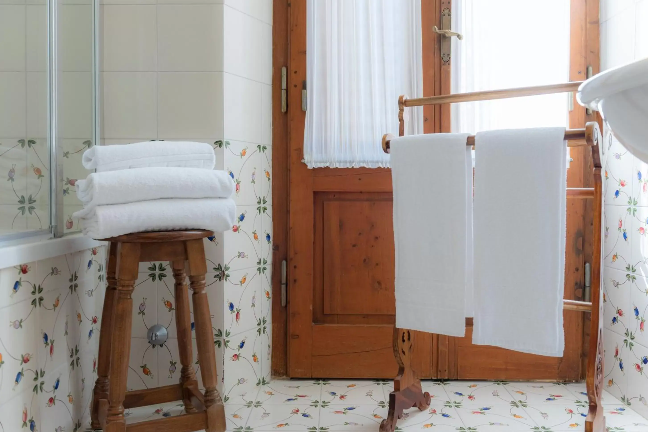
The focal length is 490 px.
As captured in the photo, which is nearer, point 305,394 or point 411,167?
point 411,167

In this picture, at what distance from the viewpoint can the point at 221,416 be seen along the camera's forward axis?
130cm

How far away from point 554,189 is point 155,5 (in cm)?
131

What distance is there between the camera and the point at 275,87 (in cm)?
179

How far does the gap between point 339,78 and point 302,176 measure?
370 millimetres

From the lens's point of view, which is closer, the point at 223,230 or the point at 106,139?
the point at 223,230

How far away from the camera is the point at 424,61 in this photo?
1.76m

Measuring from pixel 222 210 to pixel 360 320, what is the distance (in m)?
0.78

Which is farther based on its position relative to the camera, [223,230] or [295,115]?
[295,115]

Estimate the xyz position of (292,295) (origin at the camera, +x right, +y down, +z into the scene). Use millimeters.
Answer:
(-116, 292, 1798)

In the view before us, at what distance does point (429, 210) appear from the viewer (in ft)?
4.40

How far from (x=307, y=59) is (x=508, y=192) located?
0.88 meters

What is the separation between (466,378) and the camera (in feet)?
5.86

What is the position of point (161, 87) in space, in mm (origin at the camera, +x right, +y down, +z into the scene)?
(-522, -414, 1575)

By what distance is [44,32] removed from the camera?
1.28 metres

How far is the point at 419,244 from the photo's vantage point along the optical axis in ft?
4.46

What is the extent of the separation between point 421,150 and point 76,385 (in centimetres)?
118

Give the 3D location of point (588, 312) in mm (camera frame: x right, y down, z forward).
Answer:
(943, 344, 1753)

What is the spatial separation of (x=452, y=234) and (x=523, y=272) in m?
0.20

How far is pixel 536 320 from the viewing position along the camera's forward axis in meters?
1.21

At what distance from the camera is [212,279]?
1592 millimetres
